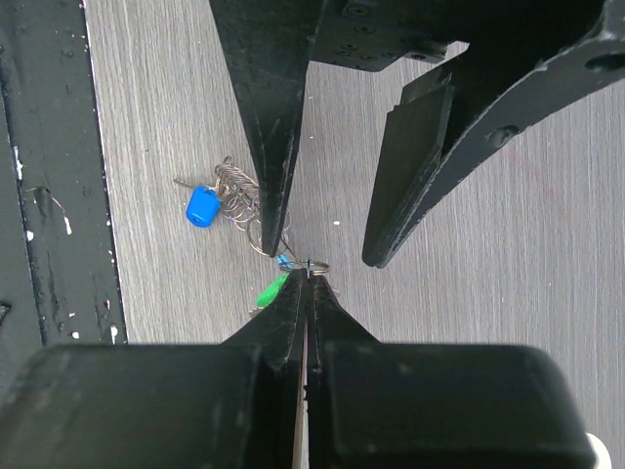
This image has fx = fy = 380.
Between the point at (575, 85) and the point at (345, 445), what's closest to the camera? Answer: the point at (345, 445)
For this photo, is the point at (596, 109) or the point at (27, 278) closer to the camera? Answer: the point at (27, 278)
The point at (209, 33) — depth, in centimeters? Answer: 31.3 cm
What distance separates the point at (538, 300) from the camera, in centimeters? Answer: 41.9 cm
